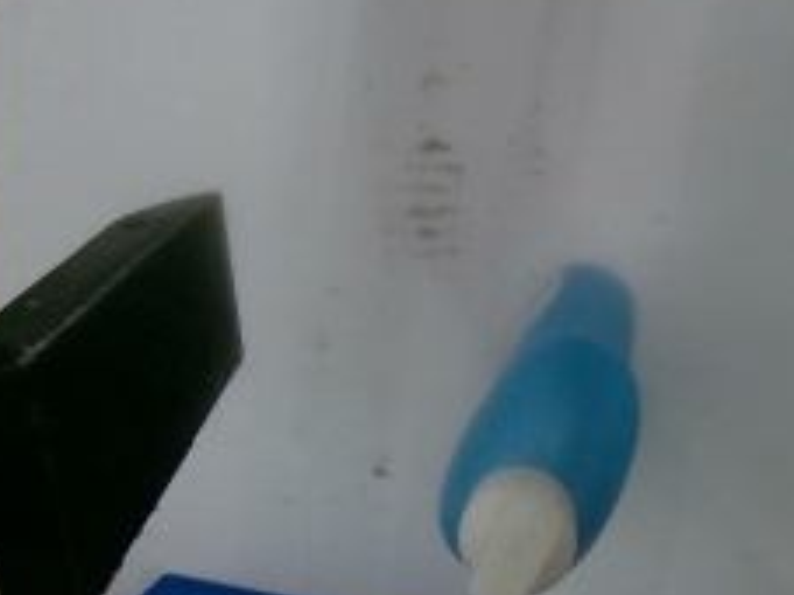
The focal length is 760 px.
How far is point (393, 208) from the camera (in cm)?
39.9
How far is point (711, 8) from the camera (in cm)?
36.5
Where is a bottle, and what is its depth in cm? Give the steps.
Position in the image: (540, 460)
Opposite edges: (481, 407), (625, 479)
Span in pixels = √((625 − 481)² + (479 − 407)²) = 161 px
Actual span ≈ 5.1 cm
Distance from the camera = focal length × actual span / span in pixels = 760 × 5.1 / 161 = 24.1 cm
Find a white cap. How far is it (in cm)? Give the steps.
Position in the image: (515, 526)
Opposite edges: (459, 540), (575, 540)
Span in pixels = 575 − 459 = 116 px
Actual span ≈ 3.2 cm
Distance from the camera = focal length × actual span / span in pixels = 760 × 3.2 / 116 = 21.0 cm
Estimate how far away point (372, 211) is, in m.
0.40
